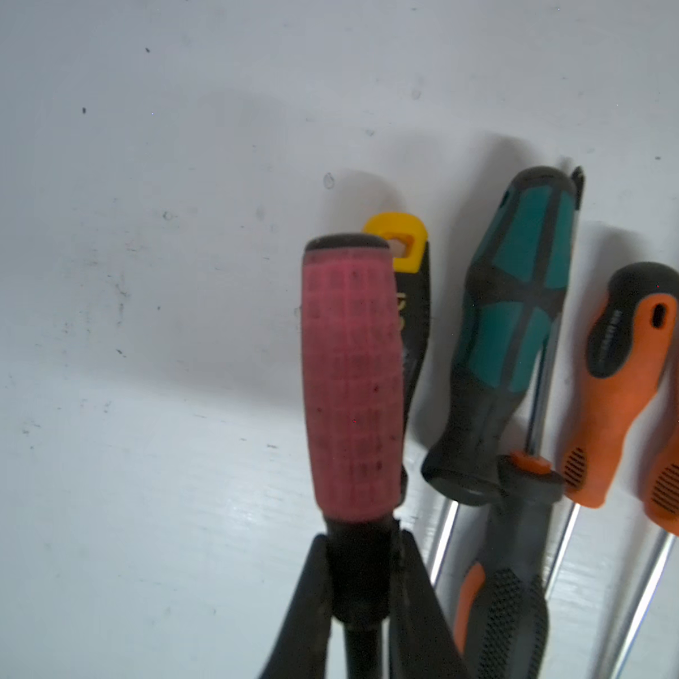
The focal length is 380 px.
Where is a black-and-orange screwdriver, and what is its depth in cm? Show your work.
Position in the image: (622, 361)
Edges: (551, 592), (652, 262)
Span in pixels = √((652 − 551)² + (592 − 262)²) = 345 px
Physical span ≈ 12.5 cm
Depth = focal length × physical span ÷ span in pixels = 380 × 12.5 ÷ 345 = 13.8 cm
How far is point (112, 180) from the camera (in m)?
0.146
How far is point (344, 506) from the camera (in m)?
0.071
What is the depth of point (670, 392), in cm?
14.8
